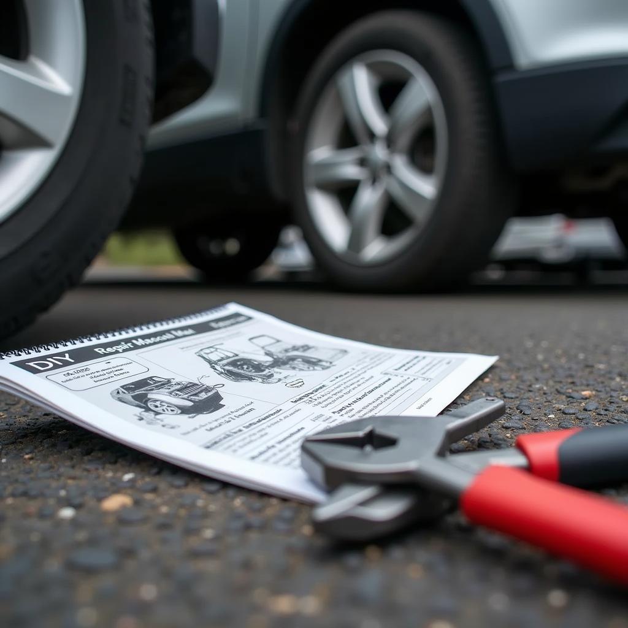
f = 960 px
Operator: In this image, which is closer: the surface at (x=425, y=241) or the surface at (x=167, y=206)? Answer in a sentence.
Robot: It looks like the surface at (x=425, y=241) is nearer.
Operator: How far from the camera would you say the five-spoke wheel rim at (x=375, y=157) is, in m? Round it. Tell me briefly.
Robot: Somewhere near 2.3 m.
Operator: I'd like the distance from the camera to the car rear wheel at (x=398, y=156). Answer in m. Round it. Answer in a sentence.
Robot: The camera is 2.3 m from the car rear wheel at (x=398, y=156).
